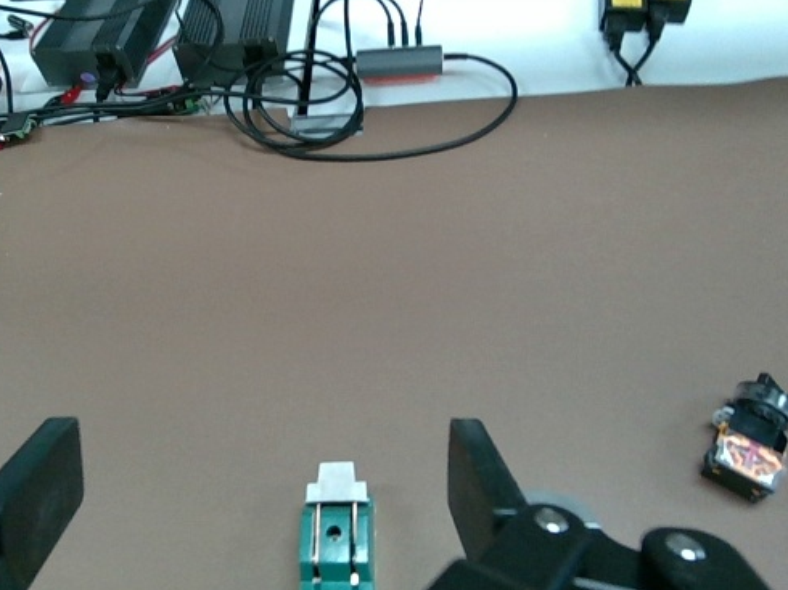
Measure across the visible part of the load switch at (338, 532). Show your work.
Real span ≈ 4.3 cm
Edge pixels: (299, 532), (373, 532)
Span in pixels = 373 − 299 = 74 px
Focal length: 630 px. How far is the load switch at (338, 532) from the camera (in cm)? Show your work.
Depth = focal length × real span ÷ span in pixels = 630 × 4.3 ÷ 74 = 36.6 cm
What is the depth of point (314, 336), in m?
0.500
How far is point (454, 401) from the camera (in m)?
0.450
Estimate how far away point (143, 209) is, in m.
0.615
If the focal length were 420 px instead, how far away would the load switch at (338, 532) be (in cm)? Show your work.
Depth = focal length × real span ÷ span in pixels = 420 × 4.3 ÷ 74 = 24.4 cm
